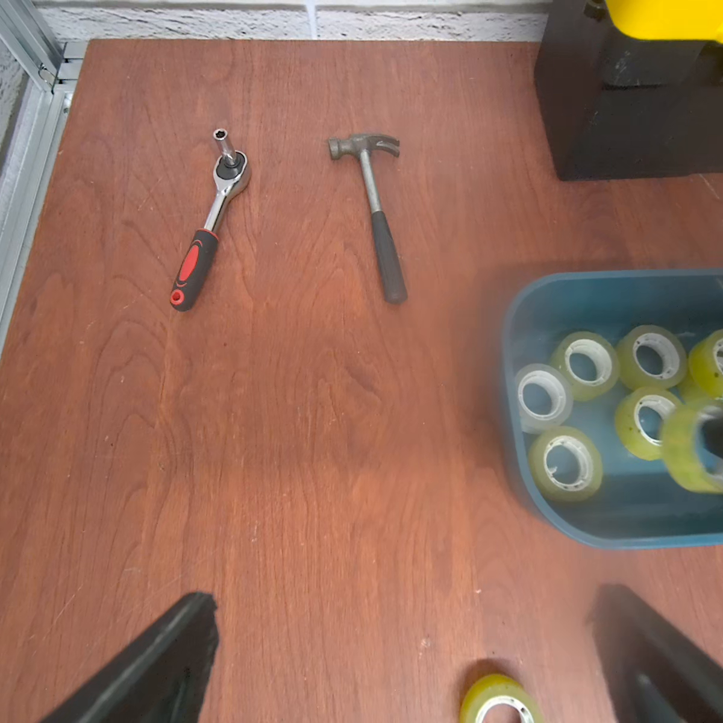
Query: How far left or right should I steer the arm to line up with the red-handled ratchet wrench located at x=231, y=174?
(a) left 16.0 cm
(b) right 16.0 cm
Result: (a)
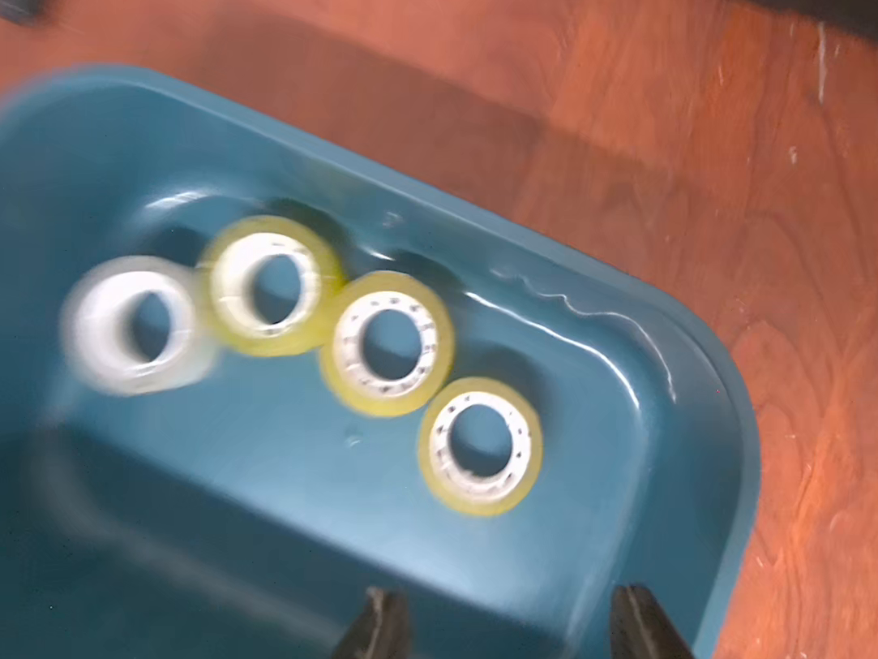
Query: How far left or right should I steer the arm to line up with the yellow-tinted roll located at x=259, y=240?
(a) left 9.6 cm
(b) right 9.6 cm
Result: (a)
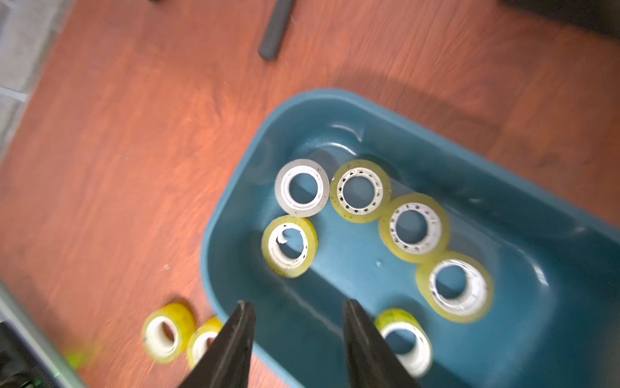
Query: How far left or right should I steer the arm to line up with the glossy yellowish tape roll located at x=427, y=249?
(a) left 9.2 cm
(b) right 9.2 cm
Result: (b)
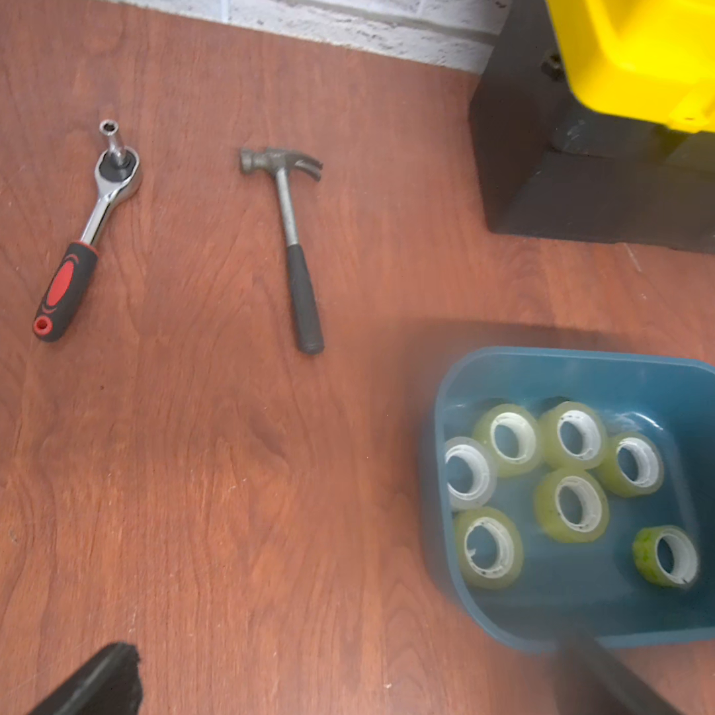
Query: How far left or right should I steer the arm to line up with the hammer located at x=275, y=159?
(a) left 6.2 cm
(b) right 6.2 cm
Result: (a)
